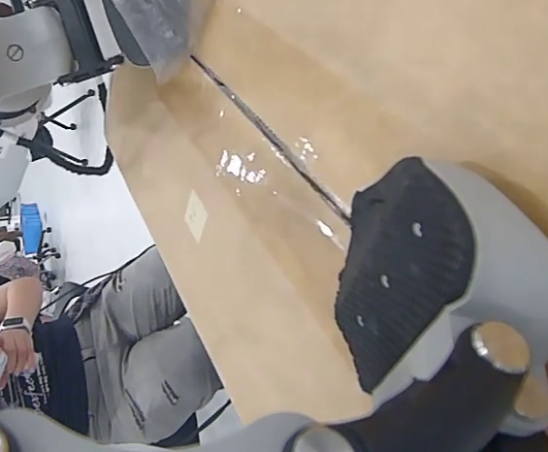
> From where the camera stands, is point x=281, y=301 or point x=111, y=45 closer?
Point x=281, y=301 is in front.
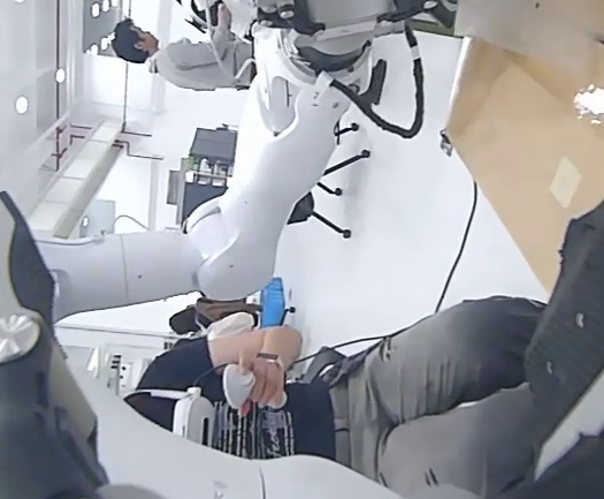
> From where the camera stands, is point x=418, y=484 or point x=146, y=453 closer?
Point x=146, y=453 is in front.
